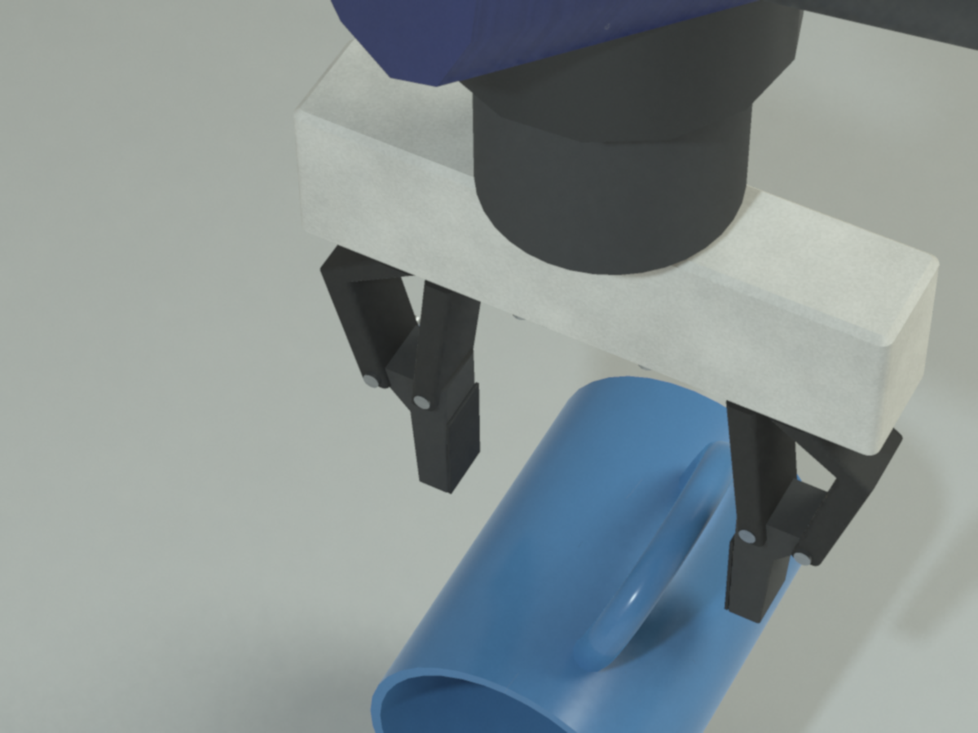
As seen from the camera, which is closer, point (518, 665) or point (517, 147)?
point (517, 147)

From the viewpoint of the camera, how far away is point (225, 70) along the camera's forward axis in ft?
4.285

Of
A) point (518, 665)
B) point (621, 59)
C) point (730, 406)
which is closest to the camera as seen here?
point (621, 59)

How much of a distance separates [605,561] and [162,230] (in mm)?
371

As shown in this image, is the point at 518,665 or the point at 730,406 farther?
the point at 518,665

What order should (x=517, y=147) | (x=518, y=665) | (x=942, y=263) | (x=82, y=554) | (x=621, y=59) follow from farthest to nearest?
(x=942, y=263), (x=82, y=554), (x=518, y=665), (x=517, y=147), (x=621, y=59)

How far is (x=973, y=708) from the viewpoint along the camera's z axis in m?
1.022

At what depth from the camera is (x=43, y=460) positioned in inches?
43.96

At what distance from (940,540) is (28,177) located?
37.3cm

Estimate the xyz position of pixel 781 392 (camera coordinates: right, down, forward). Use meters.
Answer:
(0.068, 0.006, 0.794)

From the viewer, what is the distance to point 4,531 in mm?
1088

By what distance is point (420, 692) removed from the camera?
0.930 metres

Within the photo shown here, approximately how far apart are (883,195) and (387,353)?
40.0cm

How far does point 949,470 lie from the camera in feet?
3.648

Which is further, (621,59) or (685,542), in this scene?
(685,542)

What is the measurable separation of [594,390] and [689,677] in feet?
0.303

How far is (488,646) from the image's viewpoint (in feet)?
2.884

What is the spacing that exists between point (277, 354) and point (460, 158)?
0.370 meters

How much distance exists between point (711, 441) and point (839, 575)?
0.533 ft

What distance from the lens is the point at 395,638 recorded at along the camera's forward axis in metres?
1.047

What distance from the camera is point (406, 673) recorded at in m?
0.889

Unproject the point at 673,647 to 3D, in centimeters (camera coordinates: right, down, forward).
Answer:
(4.8, 7.4, 89.3)

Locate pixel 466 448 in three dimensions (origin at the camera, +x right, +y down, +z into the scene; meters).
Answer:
(-0.006, 0.022, 0.904)
